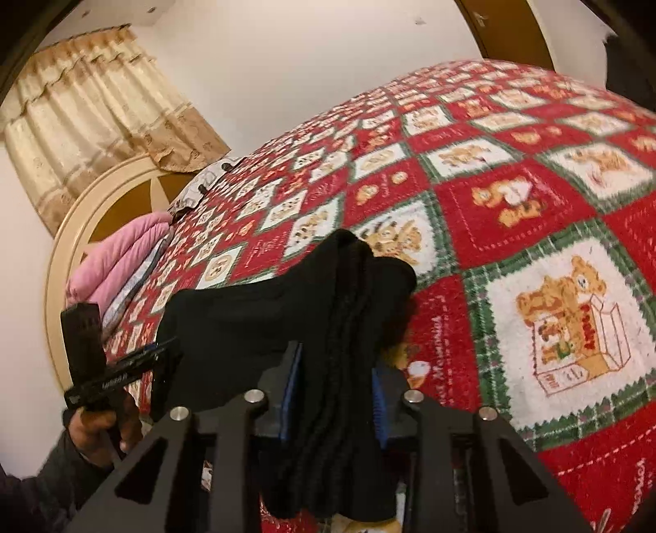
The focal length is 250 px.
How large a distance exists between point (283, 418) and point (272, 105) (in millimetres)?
2501

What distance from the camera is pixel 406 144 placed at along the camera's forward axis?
0.980 feet

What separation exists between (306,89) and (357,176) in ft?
7.010

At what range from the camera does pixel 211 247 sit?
0.449 meters

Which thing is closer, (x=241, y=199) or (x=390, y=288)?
(x=390, y=288)

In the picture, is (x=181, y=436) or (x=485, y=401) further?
(x=485, y=401)

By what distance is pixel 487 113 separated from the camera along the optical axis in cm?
26.3

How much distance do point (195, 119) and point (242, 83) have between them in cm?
65.0

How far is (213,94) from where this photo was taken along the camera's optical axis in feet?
5.717

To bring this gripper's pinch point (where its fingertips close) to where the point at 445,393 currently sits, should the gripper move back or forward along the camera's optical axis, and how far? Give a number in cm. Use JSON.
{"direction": "back", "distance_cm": 3.8}

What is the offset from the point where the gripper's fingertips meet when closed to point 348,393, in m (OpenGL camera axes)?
(0.006, -0.008, 0.035)

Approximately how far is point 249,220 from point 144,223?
2.227 feet

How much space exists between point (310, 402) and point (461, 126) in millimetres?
362

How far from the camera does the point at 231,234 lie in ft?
1.396

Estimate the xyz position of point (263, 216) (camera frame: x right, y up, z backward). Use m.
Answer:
(-0.113, 0.111, -0.408)

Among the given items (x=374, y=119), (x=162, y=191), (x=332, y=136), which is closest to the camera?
(x=374, y=119)

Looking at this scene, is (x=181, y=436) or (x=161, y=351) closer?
(x=181, y=436)

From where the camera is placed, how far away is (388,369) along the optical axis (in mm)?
91

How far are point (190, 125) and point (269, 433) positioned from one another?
2101 mm

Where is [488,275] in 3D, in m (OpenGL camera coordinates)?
(0.080, 0.003, -0.109)

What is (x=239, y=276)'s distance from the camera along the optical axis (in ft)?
0.989

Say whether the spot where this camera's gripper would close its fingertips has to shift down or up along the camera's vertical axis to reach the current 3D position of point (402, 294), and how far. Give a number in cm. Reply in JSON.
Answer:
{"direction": "up", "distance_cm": 3.0}

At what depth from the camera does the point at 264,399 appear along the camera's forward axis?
73 millimetres

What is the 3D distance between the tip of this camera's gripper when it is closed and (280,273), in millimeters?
144

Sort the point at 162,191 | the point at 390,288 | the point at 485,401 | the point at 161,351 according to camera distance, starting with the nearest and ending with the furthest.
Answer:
the point at 485,401 < the point at 390,288 < the point at 161,351 < the point at 162,191

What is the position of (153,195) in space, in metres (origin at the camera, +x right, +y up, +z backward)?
(-1.045, 0.510, -1.163)

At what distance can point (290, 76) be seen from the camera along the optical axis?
165.5 cm
